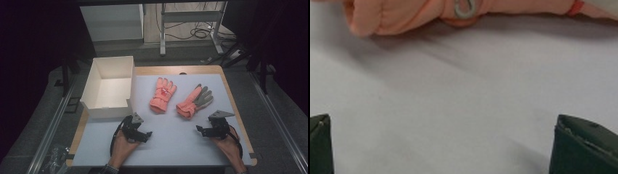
Estimate the distance between the camera and pixel (409,54). (in millimeters) Roughly is fine.
Answer:
148 millimeters
dist pixel (474,157) to pixel (409,54)? (in millimeters) Roughly is fine.
Answer:
61 millimeters
How far off is pixel (498,71) from pixel (479,143)? (in millimeters) Roughly is fine.
Answer:
38 millimeters
Looking at this photo, what's the depth of pixel (428,54)? (in millimeters) Roughly is fine.
Answer:
148 millimeters
pixel (479,143) further from lens than pixel (498,71)
Answer yes or no.
Answer:
No
From this vantage point, how far off is pixel (366,19)? (in millimeters) Roughly is fine.
Answer:
130 millimeters
From the camera, how far is pixel (474,157)? (in millimeters) Roughly is fine.
Answer:
122 millimeters
How far is pixel (314,93) from where the picture was taken? (in millimeters) Roughly is fine.
Answer:
130 millimeters
